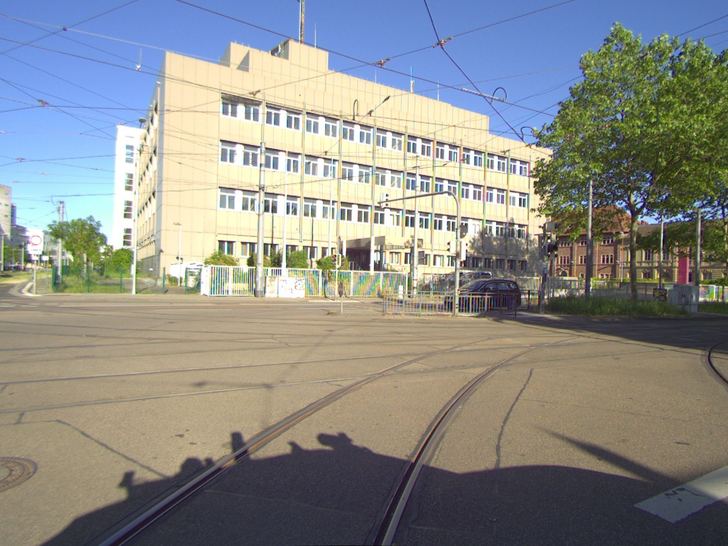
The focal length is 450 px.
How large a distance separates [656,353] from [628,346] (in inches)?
45.7

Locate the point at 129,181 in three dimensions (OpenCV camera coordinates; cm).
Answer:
(-4073, -1531, 7664)

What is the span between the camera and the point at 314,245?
51.4 m

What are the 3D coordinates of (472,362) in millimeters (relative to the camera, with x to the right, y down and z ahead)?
(1986, 1567, 8233)

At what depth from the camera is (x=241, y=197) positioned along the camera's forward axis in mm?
51848

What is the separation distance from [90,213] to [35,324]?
2335cm

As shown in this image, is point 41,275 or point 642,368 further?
point 41,275

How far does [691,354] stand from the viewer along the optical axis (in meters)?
10.2

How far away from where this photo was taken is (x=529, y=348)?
33.5 feet

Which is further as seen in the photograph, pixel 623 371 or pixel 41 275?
pixel 41 275

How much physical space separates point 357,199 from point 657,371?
47.5 metres

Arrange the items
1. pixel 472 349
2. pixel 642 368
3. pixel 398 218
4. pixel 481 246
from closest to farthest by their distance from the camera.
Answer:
1. pixel 642 368
2. pixel 472 349
3. pixel 398 218
4. pixel 481 246

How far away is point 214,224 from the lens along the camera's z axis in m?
45.2

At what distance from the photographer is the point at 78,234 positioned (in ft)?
101

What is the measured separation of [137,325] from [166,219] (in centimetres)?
3464

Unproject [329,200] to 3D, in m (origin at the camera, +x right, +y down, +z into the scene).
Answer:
(-3.40, -6.83, 43.97)

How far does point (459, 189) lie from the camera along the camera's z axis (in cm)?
6239

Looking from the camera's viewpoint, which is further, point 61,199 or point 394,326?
point 61,199

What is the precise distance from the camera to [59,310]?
557 inches

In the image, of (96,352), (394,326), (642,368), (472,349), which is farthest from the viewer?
(394,326)

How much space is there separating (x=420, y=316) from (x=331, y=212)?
121 ft

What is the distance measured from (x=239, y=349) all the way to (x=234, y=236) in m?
39.9

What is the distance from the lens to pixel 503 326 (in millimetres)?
14680
